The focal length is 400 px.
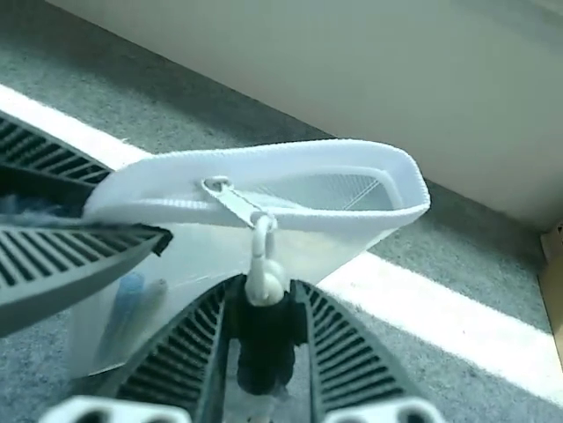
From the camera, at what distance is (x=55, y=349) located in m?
0.267

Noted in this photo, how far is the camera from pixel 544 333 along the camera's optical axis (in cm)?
41.9

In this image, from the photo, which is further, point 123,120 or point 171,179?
point 123,120

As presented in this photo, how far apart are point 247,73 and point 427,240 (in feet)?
1.028

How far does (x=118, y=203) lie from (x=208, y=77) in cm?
47.3

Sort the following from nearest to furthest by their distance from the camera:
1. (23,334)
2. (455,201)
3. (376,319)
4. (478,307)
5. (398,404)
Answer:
(398,404)
(23,334)
(376,319)
(478,307)
(455,201)

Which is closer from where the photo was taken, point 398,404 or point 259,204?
point 398,404

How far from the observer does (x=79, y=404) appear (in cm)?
7.1

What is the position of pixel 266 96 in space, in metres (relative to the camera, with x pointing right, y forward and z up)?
(-0.034, 0.542, 0.158)

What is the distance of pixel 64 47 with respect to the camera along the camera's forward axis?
1.609 feet

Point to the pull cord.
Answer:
[261, 265]

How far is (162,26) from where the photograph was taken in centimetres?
52.2

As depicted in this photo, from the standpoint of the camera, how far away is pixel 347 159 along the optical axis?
0.153 meters

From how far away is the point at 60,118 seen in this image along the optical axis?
1.341 feet

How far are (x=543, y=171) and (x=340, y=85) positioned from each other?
271 millimetres

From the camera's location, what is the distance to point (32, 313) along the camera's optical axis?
3.55 inches

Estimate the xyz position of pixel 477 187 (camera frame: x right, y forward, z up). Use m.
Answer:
(0.250, 0.535, 0.034)

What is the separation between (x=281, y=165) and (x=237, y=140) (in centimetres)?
35.5
